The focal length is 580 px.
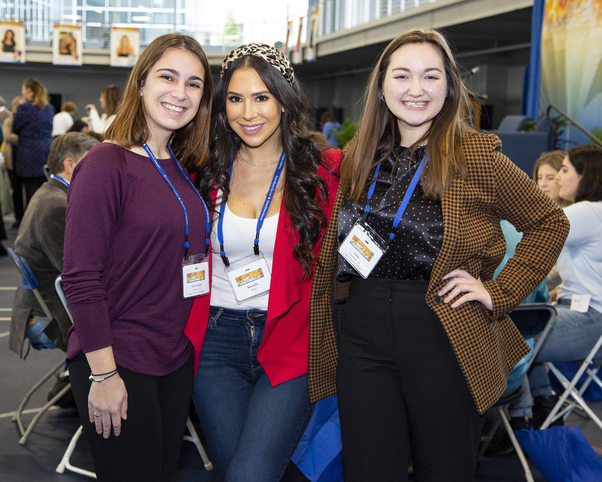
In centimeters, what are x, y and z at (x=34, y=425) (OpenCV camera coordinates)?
(-140, 97, 304)

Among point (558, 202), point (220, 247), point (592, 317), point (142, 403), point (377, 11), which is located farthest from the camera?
point (377, 11)

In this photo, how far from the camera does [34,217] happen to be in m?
2.99

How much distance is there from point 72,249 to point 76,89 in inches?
949

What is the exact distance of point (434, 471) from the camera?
156 centimetres

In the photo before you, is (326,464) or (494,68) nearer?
(326,464)

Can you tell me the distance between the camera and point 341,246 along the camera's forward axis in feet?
5.45

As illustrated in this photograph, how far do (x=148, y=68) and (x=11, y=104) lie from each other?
868 inches

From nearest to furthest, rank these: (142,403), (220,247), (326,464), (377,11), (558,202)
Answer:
(142,403)
(220,247)
(326,464)
(558,202)
(377,11)

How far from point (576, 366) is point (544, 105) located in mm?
6364

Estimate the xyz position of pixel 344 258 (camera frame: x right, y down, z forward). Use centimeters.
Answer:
(12, 5, 165)

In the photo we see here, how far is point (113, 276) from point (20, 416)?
87.0 inches

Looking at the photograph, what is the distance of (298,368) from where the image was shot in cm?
181

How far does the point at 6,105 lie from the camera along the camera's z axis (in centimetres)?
2231

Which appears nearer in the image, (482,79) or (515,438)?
(515,438)

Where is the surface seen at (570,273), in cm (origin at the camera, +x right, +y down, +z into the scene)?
(149, 18, 320)

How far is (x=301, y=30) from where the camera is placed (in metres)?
17.5

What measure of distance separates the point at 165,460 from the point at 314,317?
594 mm

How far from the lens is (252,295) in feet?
5.82

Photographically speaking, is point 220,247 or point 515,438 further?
point 515,438

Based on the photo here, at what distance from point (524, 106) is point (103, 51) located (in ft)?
51.2

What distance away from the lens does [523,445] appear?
102 inches

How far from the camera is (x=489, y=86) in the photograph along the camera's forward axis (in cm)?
1504
